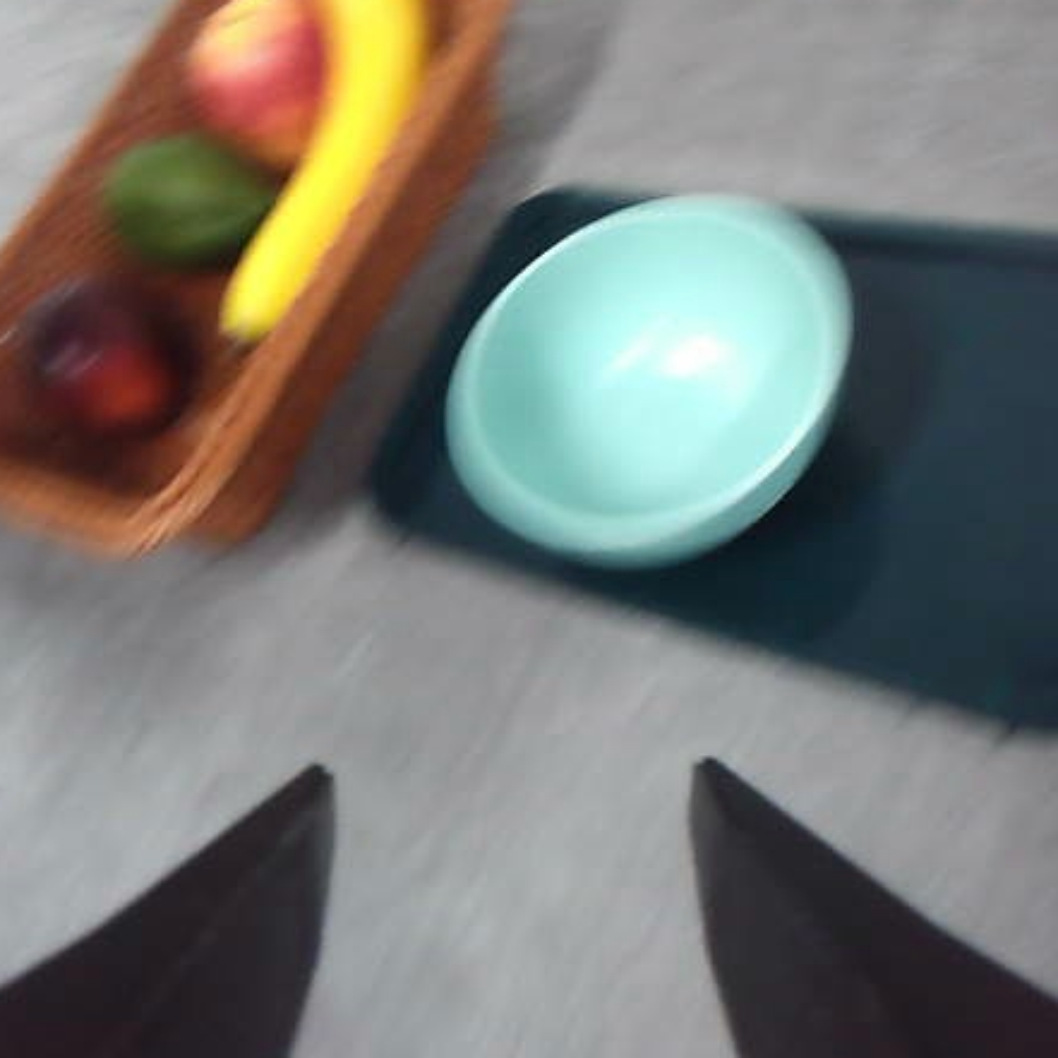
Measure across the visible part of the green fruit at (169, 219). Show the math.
True size ≈ 6.2 cm
Edge pixels: (142, 261), (220, 143)
Size in the image = sqrt((220 - 142)^2 + (261 - 143)^2) = 141 px
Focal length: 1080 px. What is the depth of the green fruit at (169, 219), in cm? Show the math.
Distance from the camera = focal length * true size / size in the image = 1080 * 6.2 / 141 = 47.5 cm
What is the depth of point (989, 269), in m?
0.363
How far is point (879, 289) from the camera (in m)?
0.377
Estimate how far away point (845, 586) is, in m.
0.332
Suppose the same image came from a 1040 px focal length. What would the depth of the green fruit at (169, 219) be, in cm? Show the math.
Distance from the camera = focal length * true size / size in the image = 1040 * 6.2 / 141 = 45.7 cm
